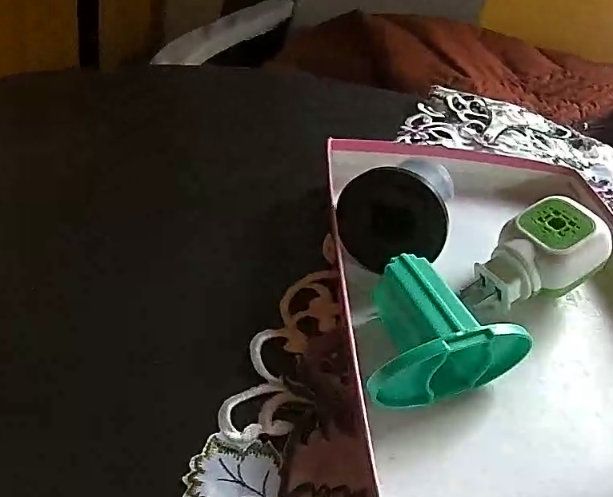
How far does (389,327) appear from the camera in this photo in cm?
21.3

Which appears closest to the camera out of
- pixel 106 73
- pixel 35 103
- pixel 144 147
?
pixel 144 147

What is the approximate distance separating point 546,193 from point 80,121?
41.3 cm

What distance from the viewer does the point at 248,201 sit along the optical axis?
319 millimetres

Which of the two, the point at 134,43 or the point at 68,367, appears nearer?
the point at 68,367

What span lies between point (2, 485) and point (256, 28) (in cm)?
85.7

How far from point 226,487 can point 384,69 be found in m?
0.677

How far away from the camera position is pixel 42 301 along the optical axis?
0.809 feet

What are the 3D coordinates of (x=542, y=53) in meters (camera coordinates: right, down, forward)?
(0.407, -0.394, 0.804)

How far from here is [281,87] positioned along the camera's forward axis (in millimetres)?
486

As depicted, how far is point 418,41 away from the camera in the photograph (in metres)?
0.744

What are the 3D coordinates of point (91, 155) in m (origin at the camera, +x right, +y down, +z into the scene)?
(-0.176, -0.085, 0.374)

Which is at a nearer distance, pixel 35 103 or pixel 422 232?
pixel 422 232

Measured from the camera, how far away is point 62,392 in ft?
0.662

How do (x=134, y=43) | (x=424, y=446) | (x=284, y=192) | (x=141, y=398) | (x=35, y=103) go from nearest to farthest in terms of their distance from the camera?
(x=424, y=446) → (x=141, y=398) → (x=284, y=192) → (x=35, y=103) → (x=134, y=43)

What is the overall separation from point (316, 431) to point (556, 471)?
0.343 feet

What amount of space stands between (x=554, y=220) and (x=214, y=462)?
0.210 m

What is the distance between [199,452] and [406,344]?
0.097 meters

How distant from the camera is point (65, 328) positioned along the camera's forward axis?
0.232 meters

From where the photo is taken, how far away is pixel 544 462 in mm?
175

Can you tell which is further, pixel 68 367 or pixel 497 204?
pixel 497 204

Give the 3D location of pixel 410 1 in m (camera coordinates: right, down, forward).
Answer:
(0.176, -0.516, 0.904)

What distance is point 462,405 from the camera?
0.648 feet
